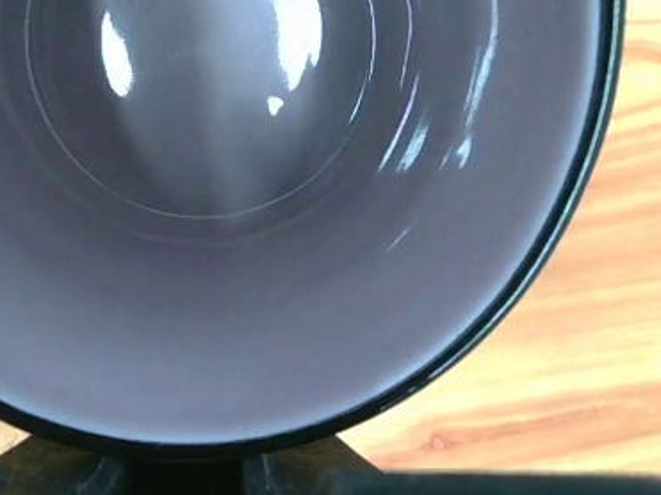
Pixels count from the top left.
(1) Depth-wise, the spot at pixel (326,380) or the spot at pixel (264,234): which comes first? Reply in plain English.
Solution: Measured from the camera, the closer of the spot at pixel (326,380) and the spot at pixel (264,234) is the spot at pixel (326,380).
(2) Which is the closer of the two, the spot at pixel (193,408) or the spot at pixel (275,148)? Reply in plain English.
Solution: Weighing the spot at pixel (193,408) against the spot at pixel (275,148) for camera distance, the nearer is the spot at pixel (193,408).
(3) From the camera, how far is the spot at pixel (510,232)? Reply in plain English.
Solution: The spot at pixel (510,232) is at a depth of 79 mm.
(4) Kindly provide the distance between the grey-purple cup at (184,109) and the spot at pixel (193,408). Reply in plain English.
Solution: The Euclidean distance from the grey-purple cup at (184,109) to the spot at pixel (193,408) measures 71 mm.
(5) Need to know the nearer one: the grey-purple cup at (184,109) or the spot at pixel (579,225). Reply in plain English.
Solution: Comparing the grey-purple cup at (184,109) and the spot at pixel (579,225), the smaller distance from the camera belongs to the grey-purple cup at (184,109).
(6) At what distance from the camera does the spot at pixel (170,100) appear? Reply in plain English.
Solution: The distance between the camera and the spot at pixel (170,100) comes out to 131 mm.
